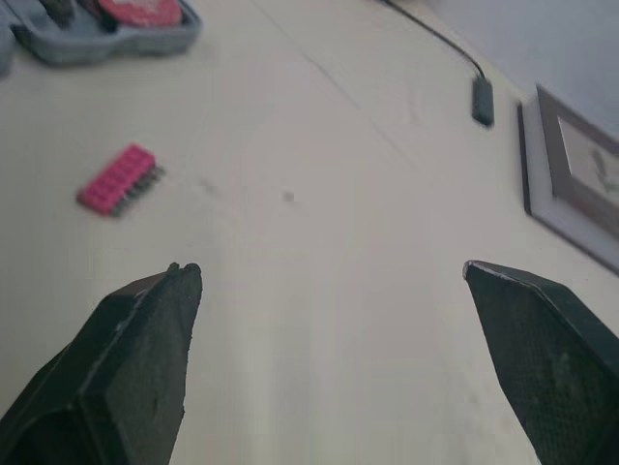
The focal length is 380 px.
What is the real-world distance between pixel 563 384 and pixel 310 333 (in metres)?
0.128

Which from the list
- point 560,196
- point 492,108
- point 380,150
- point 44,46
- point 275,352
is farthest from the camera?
point 492,108

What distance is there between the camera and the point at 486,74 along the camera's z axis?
1.722 feet

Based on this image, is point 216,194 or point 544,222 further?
point 544,222

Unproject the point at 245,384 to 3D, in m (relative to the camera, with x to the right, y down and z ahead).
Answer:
(-0.027, 0.062, 0.157)

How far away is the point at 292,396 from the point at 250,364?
23 mm

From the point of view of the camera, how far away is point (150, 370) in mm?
67

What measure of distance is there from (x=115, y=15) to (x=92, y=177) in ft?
0.395

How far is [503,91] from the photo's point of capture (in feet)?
1.677

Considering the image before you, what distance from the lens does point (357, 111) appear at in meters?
0.324

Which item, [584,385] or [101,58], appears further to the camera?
[101,58]

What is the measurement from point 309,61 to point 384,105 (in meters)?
0.079

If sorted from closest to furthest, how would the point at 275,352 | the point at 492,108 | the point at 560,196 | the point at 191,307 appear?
the point at 191,307 < the point at 275,352 < the point at 560,196 < the point at 492,108

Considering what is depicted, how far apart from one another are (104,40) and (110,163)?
88 mm

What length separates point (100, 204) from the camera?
0.573ft

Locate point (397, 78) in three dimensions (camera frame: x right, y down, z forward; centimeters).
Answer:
(9.1, -16.2, 40.0)

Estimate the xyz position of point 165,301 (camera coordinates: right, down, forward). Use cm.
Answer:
(-2.9, 1.4, 7.7)

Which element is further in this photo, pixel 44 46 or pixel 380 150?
pixel 380 150

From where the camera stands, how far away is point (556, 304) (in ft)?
0.223

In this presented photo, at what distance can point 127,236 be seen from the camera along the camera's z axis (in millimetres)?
174

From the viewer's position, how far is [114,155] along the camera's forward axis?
195 mm

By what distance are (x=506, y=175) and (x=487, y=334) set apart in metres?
0.326

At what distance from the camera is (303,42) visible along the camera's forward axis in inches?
14.11
